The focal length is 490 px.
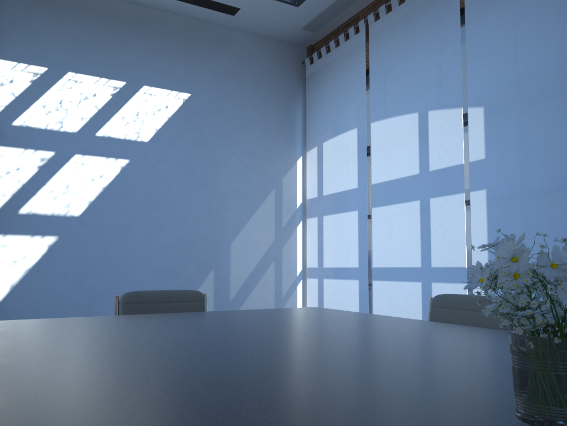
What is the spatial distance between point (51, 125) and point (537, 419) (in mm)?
5202

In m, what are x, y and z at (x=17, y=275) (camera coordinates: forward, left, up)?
(4.73, 2.56, -0.42)

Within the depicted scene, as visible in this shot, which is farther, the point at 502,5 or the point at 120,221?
the point at 120,221

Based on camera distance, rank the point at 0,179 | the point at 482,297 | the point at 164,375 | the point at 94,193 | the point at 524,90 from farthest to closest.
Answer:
the point at 94,193 → the point at 0,179 → the point at 524,90 → the point at 482,297 → the point at 164,375

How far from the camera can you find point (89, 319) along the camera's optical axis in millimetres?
2353

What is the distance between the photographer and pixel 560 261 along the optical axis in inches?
27.5

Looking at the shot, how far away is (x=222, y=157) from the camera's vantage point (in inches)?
231

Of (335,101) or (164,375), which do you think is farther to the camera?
(335,101)

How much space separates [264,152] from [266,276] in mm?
1549

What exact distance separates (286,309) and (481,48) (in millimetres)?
2765

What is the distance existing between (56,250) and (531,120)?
14.5ft

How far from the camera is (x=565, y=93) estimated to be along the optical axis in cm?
339

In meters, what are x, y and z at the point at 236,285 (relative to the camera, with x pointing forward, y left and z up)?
(5.85, 0.56, -0.63)

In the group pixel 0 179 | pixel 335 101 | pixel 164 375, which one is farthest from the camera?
pixel 335 101

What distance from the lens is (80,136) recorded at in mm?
5094

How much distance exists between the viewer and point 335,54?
19.2 ft

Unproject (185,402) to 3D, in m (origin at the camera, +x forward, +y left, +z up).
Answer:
(0.89, 0.18, -0.31)

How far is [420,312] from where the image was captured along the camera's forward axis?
14.8 ft

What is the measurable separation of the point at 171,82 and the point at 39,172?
69.5 inches

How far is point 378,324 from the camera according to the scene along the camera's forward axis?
2.13 meters

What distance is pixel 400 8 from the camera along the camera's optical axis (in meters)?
4.88

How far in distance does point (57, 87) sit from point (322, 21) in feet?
10.1

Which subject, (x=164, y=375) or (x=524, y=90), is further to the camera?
(x=524, y=90)
